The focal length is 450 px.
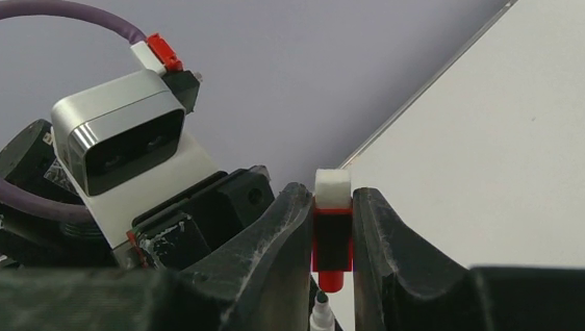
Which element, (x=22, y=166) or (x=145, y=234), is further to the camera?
(x=22, y=166)

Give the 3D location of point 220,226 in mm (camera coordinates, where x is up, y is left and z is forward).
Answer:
(-27, 32, 210)

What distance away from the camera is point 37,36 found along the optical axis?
0.540 meters

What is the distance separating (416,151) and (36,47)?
502mm

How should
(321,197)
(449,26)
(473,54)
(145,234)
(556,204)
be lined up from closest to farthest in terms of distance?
(321,197)
(145,234)
(556,204)
(473,54)
(449,26)

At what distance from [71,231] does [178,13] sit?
0.417 m

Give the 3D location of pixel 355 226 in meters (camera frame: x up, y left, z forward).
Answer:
(-0.017, -0.018, 0.124)

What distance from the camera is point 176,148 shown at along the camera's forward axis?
207mm

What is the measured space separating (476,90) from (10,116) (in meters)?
0.617

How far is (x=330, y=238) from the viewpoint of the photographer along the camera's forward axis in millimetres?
139

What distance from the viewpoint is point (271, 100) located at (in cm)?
69.0

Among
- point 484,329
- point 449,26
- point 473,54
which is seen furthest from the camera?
point 449,26

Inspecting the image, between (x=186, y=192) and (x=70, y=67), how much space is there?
1.432ft

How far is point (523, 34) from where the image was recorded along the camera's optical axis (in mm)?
659

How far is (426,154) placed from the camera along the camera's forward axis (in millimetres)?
630

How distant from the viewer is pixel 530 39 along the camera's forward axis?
0.643m

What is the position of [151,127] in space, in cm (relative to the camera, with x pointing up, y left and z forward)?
(1.5, 5.5, 18.3)

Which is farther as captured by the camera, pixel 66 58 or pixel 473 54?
pixel 473 54

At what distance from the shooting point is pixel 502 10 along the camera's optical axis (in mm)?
746

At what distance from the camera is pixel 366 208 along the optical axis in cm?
11.8

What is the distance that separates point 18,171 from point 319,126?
21.43 inches

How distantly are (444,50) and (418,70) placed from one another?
0.063m

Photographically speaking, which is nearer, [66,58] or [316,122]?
[66,58]
